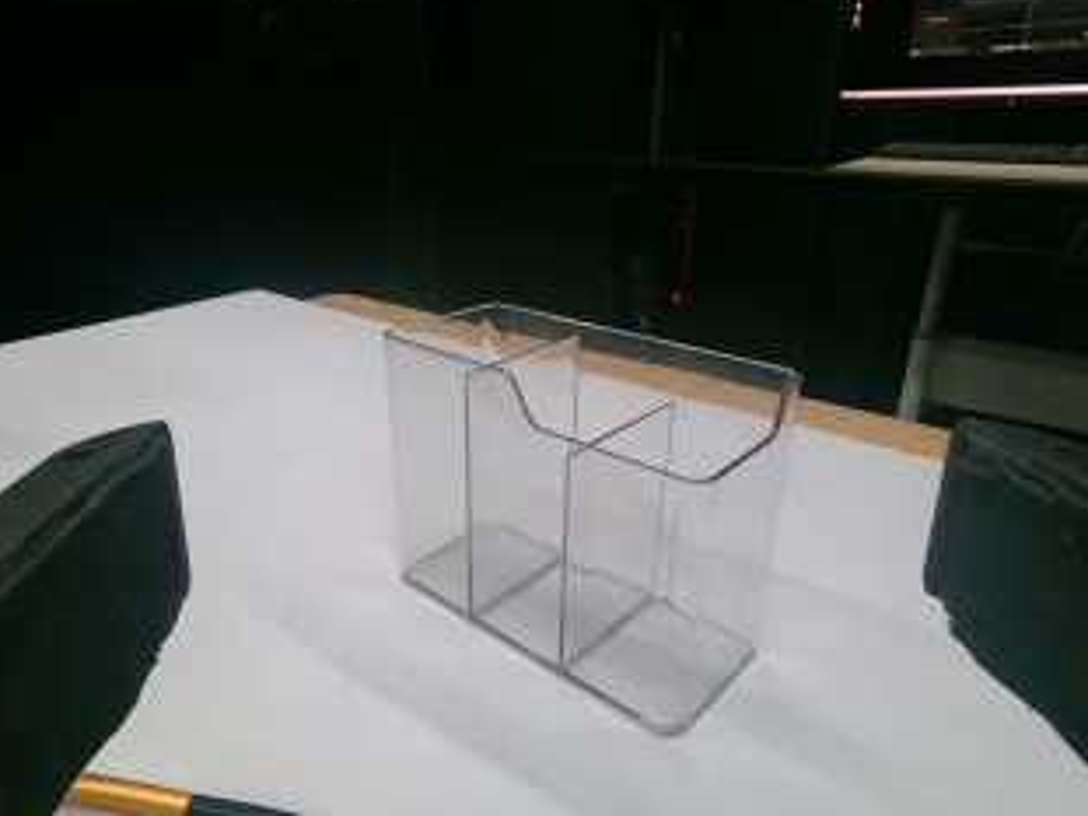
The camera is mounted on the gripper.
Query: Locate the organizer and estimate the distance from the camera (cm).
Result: (592, 502), 21.9 cm
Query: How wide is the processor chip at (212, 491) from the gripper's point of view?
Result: This photo doesn't show any processor chip.
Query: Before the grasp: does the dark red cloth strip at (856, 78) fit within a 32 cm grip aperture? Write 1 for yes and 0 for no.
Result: The camera can't see the dark red cloth strip from here.
